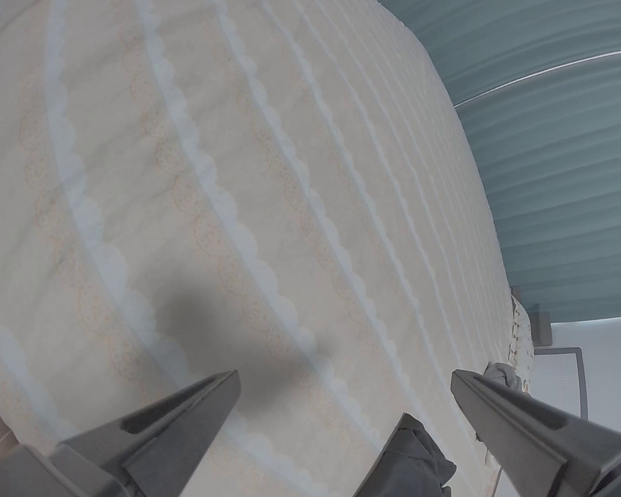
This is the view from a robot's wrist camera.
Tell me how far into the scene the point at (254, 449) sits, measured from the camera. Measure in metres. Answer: 0.121
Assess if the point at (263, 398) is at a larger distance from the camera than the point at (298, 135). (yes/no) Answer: No
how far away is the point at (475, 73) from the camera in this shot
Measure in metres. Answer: 0.949
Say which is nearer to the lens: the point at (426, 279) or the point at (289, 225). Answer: point at (289, 225)
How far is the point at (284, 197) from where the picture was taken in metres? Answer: 0.181
